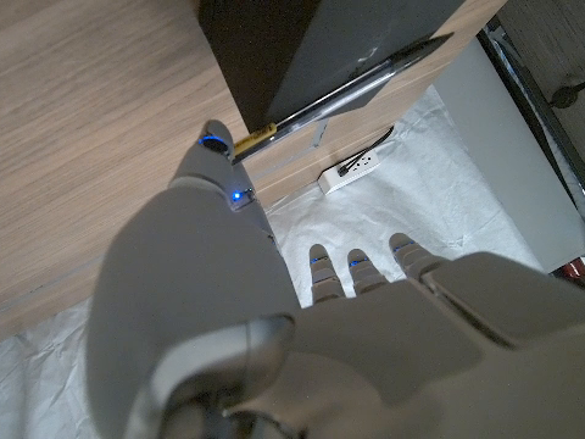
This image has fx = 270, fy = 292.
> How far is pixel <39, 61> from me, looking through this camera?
12.3 cm.
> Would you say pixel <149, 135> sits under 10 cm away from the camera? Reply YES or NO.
NO.
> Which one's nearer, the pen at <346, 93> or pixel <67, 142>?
The pen at <346, 93>.
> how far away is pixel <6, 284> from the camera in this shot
32.6 cm.
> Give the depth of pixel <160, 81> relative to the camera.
17.6 cm.
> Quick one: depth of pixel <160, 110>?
19.9 cm.
